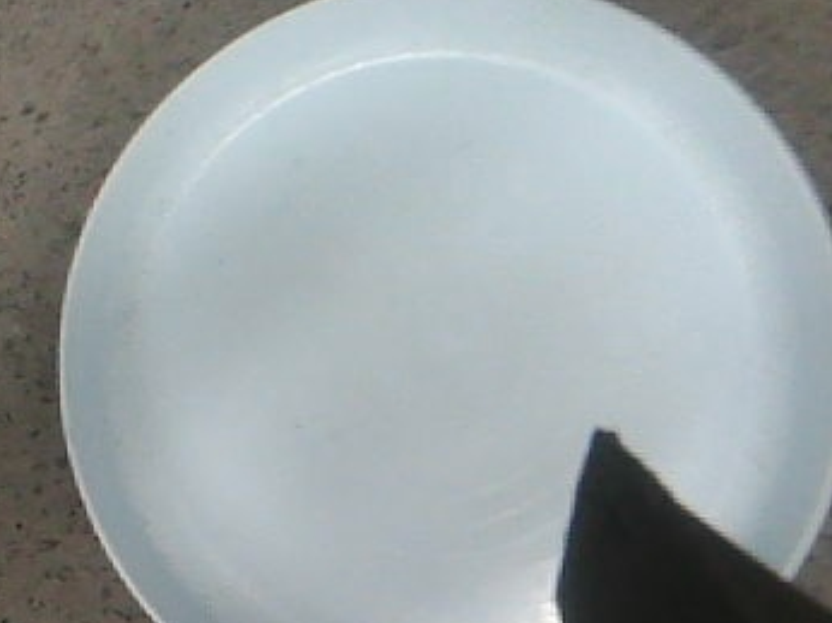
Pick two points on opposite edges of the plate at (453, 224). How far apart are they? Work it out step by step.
True size ~ 18.4 cm
Edge pixels: (129, 582), (767, 123)
Size in pixels = sqrt((767 - 129)**2 + (582 - 123)**2) = 786 px
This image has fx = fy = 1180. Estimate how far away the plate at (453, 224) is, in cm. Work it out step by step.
Distance from the camera = focal length * true size / size in pixels = 1180 * 18.4 / 786 = 27.6 cm
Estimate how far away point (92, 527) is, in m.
0.30
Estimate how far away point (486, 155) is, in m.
0.30
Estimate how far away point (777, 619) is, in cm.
8.3
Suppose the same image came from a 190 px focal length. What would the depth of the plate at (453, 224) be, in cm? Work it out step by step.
Distance from the camera = focal length * true size / size in pixels = 190 * 18.4 / 786 = 4.4 cm
